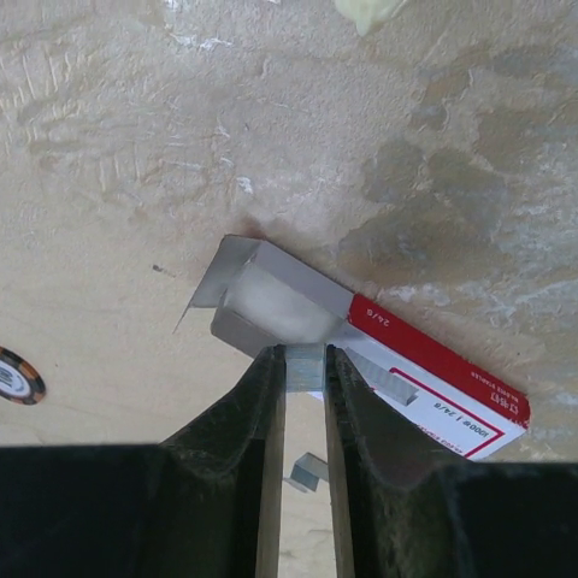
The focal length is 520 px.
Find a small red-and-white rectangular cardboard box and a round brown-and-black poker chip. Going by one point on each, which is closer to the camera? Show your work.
Small red-and-white rectangular cardboard box: pixel (277, 301), depth ≈ 16.1 cm
Round brown-and-black poker chip: pixel (5, 372), depth ≈ 25.1 cm
Comparison: 16.1 < 25.1
Closer to the camera: small red-and-white rectangular cardboard box
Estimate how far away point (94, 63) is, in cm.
14.0
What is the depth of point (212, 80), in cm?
13.4
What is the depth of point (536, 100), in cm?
11.6
